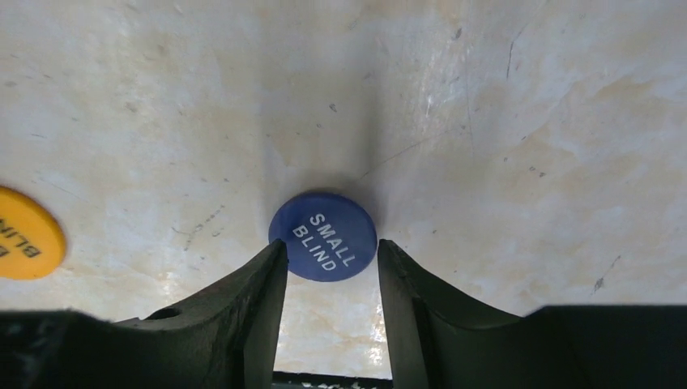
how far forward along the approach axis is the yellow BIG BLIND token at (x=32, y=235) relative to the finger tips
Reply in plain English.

I'd say 0.6 centimetres.

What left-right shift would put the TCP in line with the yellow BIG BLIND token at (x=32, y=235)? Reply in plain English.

13.4 centimetres left.

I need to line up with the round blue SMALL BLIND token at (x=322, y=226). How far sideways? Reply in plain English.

0.5 centimetres left.

